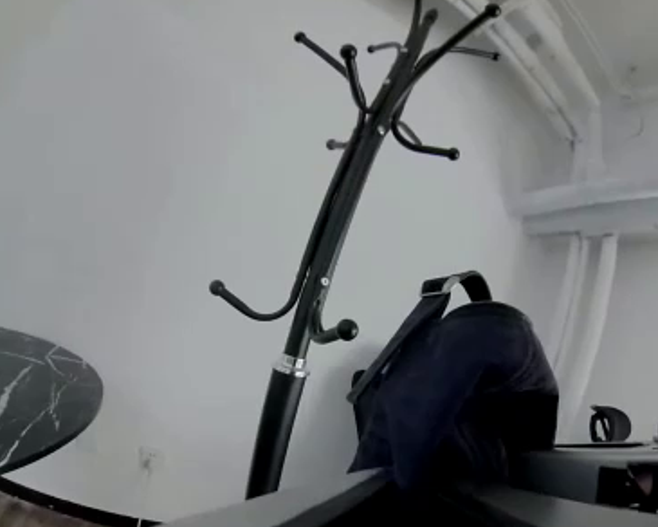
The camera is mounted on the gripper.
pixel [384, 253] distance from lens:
1129 millimetres
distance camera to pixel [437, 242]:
1221 millimetres
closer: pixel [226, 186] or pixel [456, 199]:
pixel [226, 186]
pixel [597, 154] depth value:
1025 millimetres
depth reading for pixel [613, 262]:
963 millimetres
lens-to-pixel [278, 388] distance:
348 millimetres
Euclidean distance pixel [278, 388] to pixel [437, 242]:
1078 millimetres
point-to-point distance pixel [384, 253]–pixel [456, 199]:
511 millimetres
